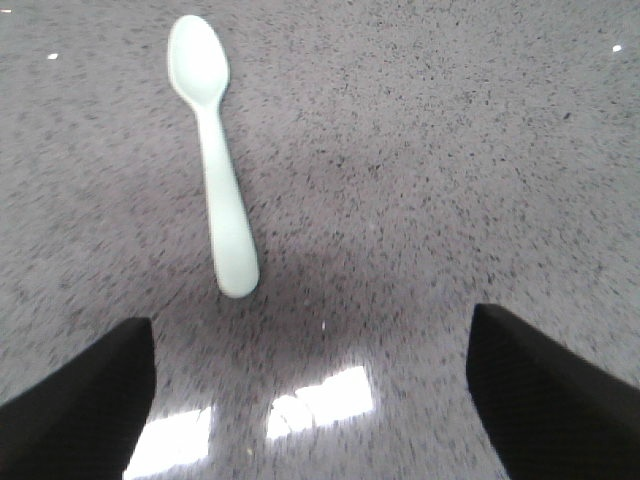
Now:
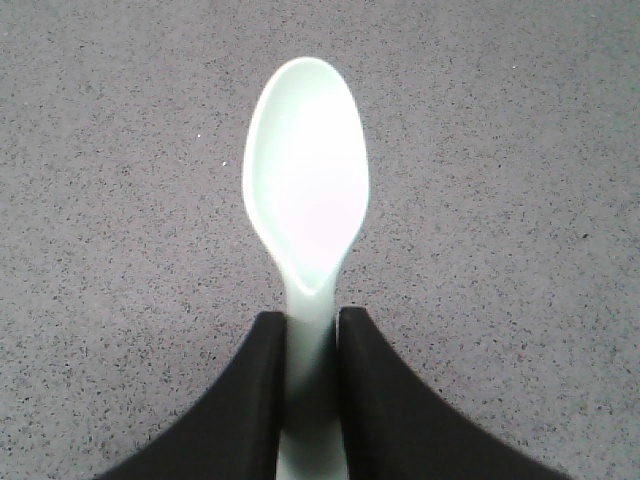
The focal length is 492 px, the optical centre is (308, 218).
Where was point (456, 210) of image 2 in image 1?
[400, 98]
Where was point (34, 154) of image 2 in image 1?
out of view
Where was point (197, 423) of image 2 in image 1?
on the gripper
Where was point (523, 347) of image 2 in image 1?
[489, 279]
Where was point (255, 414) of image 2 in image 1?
on the gripper
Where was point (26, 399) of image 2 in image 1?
out of view
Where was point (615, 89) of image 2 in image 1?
out of view
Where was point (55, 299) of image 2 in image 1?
out of view
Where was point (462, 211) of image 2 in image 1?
[408, 98]
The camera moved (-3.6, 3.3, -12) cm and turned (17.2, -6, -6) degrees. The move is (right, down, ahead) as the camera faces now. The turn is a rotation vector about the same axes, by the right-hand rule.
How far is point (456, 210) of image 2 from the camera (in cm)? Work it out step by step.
Match in image 1: (400, 98)
Lens distortion: small
Corrected for the turn = (400, 98) rotated by (-17.2, 6, 6) degrees = (456, 260)
Parallax in y = 260 - 210 = 50 px
Pixels from centre = 260 - 218 = 42 px
Depth = (focal length × move down - pixels from centre × move ahead) / parallax = (492 × 3.3 - 42 × (-12)) / 50 = (1623.6 - (-504)) / 50 = 2127.6 / 50 = 42.6 cm
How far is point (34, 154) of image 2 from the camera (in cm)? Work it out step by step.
Match in image 1: out of view, so can't triangulate
Estimated depth ≈ 42.7 cm
